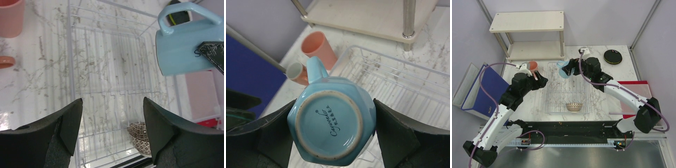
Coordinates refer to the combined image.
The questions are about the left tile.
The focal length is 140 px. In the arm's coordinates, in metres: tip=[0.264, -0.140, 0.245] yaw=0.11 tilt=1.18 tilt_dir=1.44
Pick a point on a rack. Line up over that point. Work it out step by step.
Rack: at (105, 70)
Spot straight below the gripper: (67, 110)
Gap right in the picture: about 0.102 m
Gap up in the picture: about 0.124 m
Picture right, in the arm's axes = (cos(yaw), sin(yaw)) = (cos(0.11), sin(0.11)) = (0.994, 0.110)
Picture up, in the arm's axes = (-sin(yaw), cos(yaw)) = (-0.110, 0.994)
Move = gap right * picture right + gap up * picture up = 0.102 * (0.994, 0.110) + 0.124 * (-0.110, 0.994) = (0.088, 0.134) m
New position = tip + move = (0.264, -0.140) + (0.088, 0.134) = (0.352, -0.006) m
Distance to move = sqrt(0.088^2 + 0.134^2) = 0.160 m
Lined up before moving (within 0.02 m)? 0.160 >= 0.02, so no
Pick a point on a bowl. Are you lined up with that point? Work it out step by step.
Bowl: at (141, 136)
Spot straight below the gripper: (67, 110)
Gap right in the picture: about 0.168 m
Gap up in the picture: about -0.065 m
Picture right, in the arm's axes = (cos(yaw), sin(yaw)) = (cos(0.11), sin(0.11)) = (0.994, 0.110)
Picture up, in the arm's axes = (-sin(yaw), cos(yaw)) = (-0.110, 0.994)
Move = gap right * picture right + gap up * picture up = 0.168 * (0.994, 0.110) + (-0.065) * (-0.110, 0.994) = (0.174, -0.046) m
New position = tip + move = (0.264, -0.140) + (0.174, -0.046) = (0.438, -0.186) m
Distance to move = sqrt(0.174^2 + (-0.046)^2) = 0.180 m
Lined up (within 0.02 m)? 0.180 >= 0.02, so no
